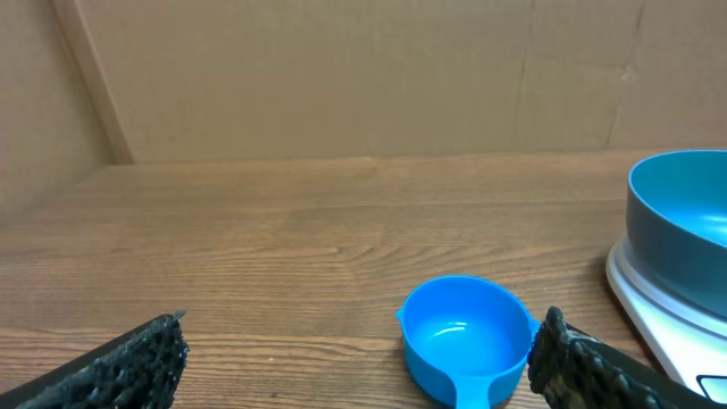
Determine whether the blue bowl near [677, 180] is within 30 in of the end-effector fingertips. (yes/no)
Yes
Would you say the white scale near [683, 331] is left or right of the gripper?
right
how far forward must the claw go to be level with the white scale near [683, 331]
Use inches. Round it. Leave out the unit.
5
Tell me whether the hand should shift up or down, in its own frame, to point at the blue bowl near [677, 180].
down
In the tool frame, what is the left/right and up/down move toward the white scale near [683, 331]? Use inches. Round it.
right: 9 and down: 5
